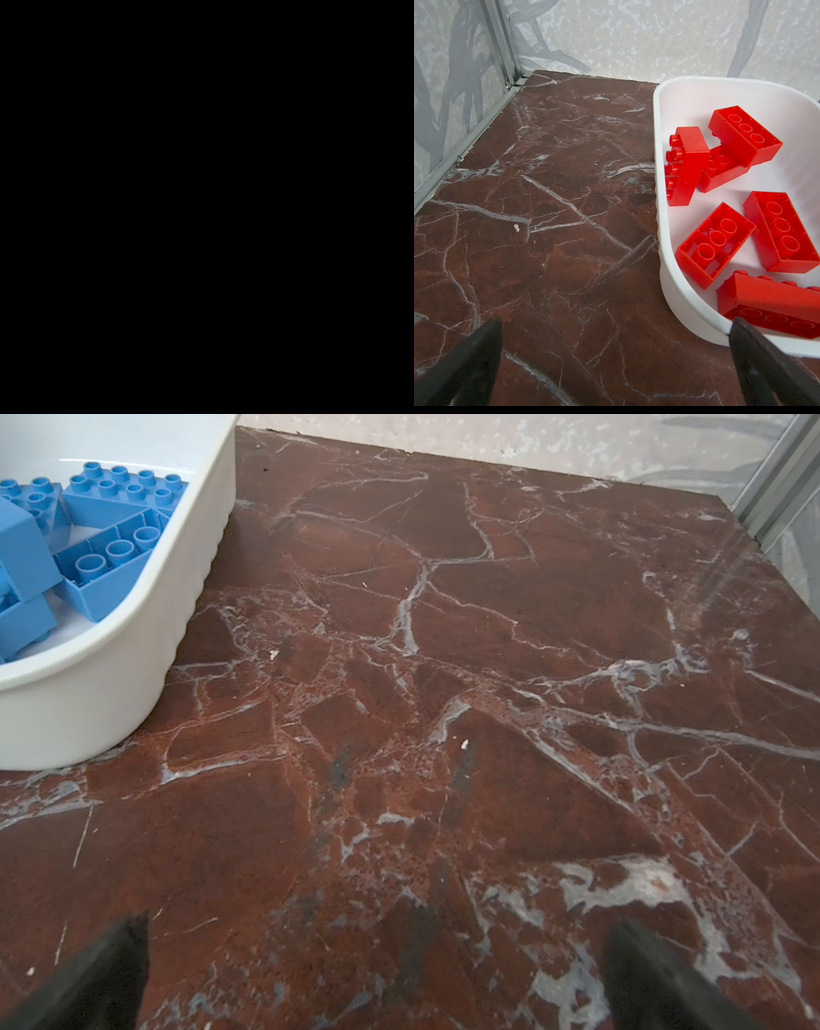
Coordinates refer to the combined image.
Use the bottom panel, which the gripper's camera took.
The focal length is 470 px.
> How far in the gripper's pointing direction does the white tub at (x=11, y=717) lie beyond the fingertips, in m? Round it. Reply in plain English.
About 0.07 metres along the axis.
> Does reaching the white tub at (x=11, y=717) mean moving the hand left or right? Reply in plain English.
Left, I think.
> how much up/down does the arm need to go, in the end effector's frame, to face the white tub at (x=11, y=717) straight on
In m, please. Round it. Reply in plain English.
0.01 metres up in the wrist view.
